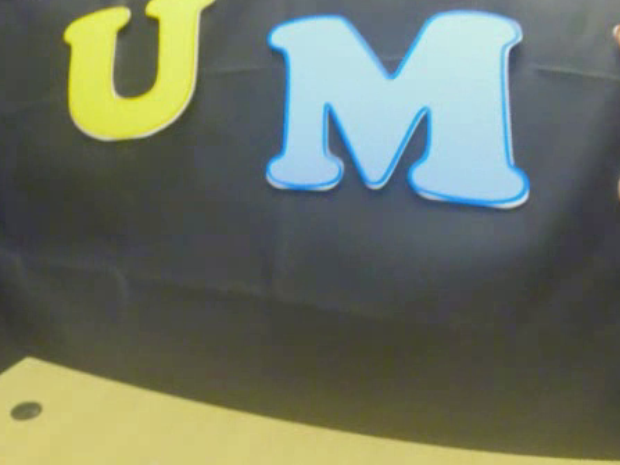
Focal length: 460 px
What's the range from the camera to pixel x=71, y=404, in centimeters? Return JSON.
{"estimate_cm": 59.5}
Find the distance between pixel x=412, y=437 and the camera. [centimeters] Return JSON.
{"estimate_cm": 61.0}
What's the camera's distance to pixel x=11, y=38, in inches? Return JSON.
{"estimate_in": 27.1}
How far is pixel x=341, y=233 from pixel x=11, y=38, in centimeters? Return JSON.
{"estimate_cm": 76.0}
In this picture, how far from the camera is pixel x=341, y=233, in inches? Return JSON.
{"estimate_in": 23.7}
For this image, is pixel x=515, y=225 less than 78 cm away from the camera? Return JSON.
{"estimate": true}
